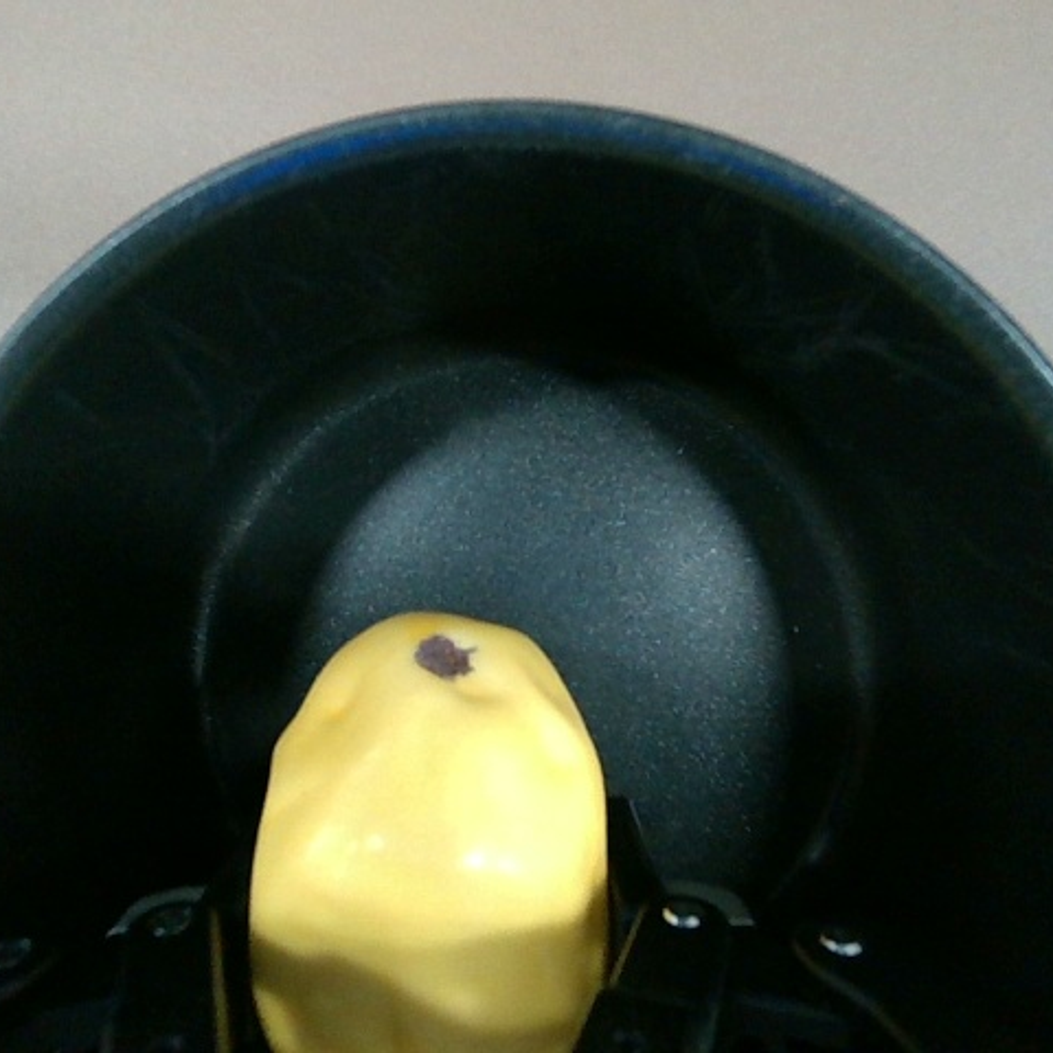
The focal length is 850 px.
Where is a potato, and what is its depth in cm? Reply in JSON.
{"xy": [428, 832], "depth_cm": 10.5}
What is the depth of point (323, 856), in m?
0.11
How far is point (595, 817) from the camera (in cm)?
11.8
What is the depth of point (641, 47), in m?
0.19
